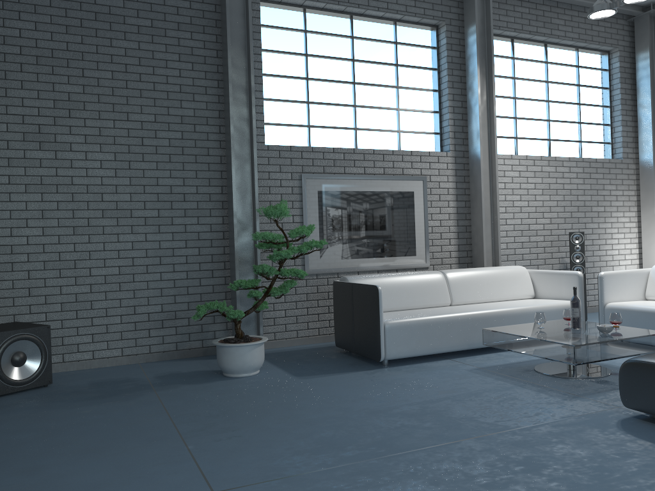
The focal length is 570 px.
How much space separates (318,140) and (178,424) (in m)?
3.58

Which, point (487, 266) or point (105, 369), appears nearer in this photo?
point (105, 369)

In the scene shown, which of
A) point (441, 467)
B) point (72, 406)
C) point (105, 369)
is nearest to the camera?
point (441, 467)

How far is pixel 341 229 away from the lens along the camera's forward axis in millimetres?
5875

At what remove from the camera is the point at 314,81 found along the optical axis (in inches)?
236

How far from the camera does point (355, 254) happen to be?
234 inches

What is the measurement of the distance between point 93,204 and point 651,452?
14.5ft

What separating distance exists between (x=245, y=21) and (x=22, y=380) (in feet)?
11.8

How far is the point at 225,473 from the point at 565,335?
8.59ft

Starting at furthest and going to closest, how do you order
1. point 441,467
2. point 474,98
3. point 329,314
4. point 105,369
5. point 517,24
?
1. point 517,24
2. point 474,98
3. point 329,314
4. point 105,369
5. point 441,467

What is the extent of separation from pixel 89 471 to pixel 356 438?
4.19 ft

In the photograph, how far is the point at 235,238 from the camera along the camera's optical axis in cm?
513

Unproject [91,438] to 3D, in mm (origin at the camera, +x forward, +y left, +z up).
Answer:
(3056, 1270, -1039)

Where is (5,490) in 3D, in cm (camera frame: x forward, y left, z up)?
(241, 137, -104)

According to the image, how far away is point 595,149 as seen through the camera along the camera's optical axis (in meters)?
7.67

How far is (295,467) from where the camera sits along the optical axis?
2.55m

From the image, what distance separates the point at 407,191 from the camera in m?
6.20

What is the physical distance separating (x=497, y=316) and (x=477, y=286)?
687mm

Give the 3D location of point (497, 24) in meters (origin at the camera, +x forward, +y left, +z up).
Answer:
(6.76, -2.03, 2.63)

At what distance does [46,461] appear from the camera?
8.96ft

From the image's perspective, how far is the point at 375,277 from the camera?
5.23 m

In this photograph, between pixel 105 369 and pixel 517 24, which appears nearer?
pixel 105 369

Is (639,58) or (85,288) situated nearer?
(85,288)
